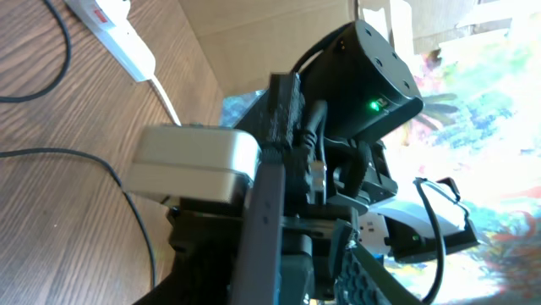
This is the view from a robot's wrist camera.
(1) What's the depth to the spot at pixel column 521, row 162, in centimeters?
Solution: About 122.6 cm
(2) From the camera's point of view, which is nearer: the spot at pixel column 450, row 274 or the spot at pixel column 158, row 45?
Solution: The spot at pixel column 158, row 45
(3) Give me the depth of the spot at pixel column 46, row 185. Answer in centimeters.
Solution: About 29.4 cm
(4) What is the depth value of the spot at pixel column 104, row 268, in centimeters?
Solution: About 34.6 cm
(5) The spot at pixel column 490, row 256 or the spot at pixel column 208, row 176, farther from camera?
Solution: The spot at pixel column 490, row 256
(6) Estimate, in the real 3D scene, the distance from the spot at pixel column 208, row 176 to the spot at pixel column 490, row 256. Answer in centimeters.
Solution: About 270.8 cm
